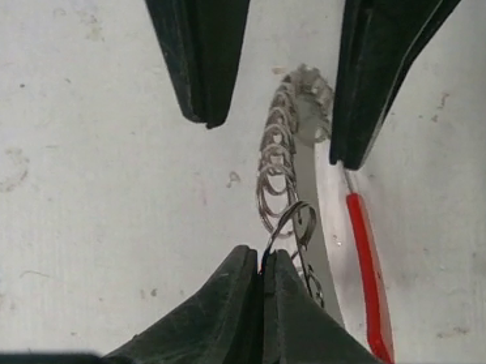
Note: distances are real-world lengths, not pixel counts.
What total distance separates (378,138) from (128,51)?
0.14 metres

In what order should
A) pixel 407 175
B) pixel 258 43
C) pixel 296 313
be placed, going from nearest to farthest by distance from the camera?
pixel 296 313
pixel 407 175
pixel 258 43

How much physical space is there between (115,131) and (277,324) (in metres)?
0.22

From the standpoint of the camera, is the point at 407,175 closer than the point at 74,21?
Yes

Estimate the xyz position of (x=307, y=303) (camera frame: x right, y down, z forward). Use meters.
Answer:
(0.012, 0.022, 0.100)

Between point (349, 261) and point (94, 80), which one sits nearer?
point (349, 261)

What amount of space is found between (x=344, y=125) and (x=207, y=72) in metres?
0.03

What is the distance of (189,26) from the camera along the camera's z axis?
11.6 cm

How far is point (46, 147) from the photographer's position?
310 mm

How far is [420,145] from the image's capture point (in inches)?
10.01

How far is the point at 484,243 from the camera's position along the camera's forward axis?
24.5 centimetres

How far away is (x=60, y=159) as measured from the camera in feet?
1.01

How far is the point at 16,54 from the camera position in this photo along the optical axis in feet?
1.04

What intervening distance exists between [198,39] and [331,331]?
0.07 meters

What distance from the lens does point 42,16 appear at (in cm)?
31.3

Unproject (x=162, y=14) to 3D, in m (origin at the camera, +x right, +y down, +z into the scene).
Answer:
(-0.016, -0.033, 0.115)

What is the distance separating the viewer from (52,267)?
1.005 feet
